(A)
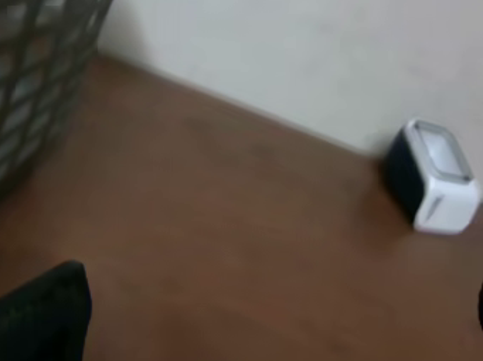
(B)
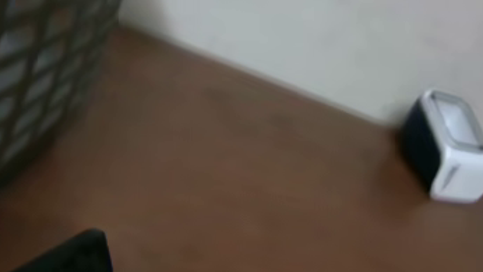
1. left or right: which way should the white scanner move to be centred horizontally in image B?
left
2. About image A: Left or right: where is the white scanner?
right
